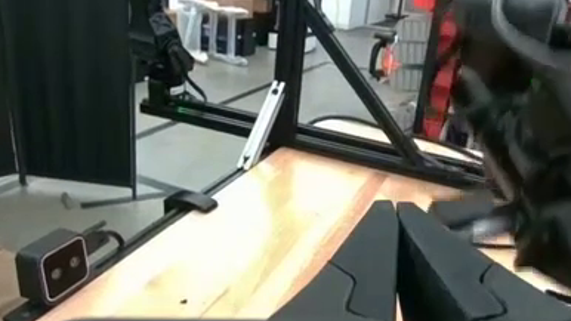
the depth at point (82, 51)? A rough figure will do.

about 2.0 metres

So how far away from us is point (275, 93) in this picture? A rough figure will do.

about 0.7 metres

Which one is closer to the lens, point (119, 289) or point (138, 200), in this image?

point (119, 289)

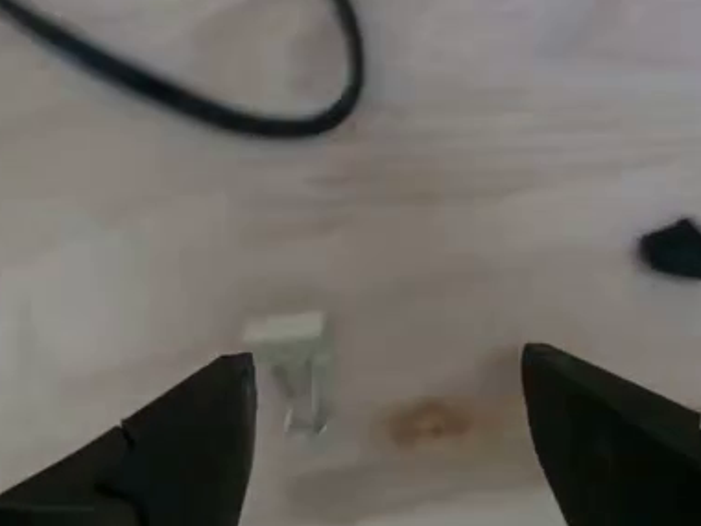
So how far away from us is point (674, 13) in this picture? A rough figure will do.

about 0.1 metres

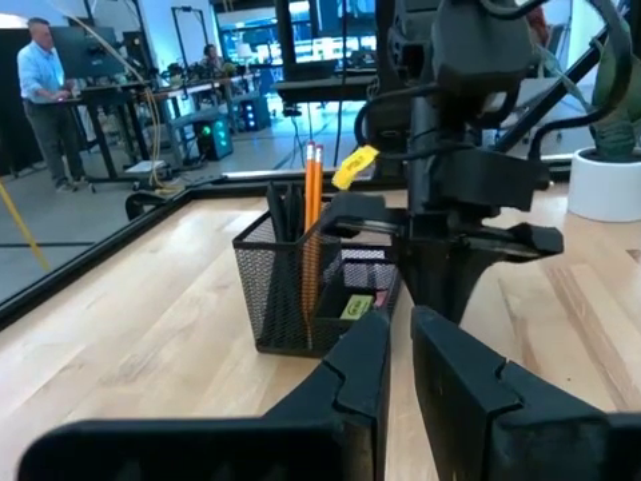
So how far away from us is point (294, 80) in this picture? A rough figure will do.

about 1.4 metres

